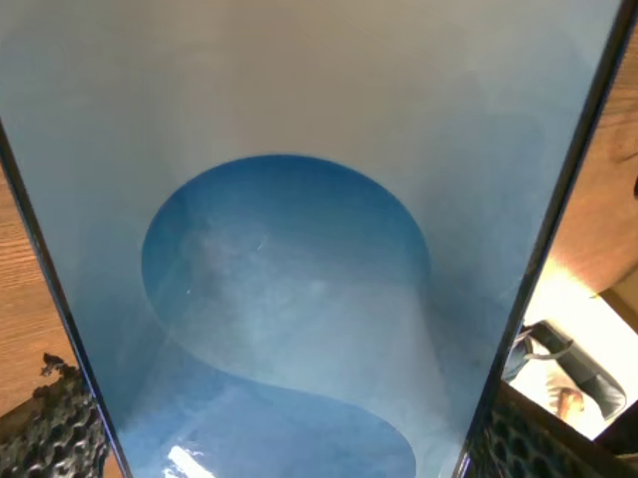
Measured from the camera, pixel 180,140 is 0.06 metres away.
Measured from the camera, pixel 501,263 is 0.07 metres away.
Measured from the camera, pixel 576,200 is 0.39 metres away.
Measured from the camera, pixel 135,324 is 0.08 metres away.
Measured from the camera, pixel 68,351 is 0.20 metres away.
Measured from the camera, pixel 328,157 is 0.06 metres away.
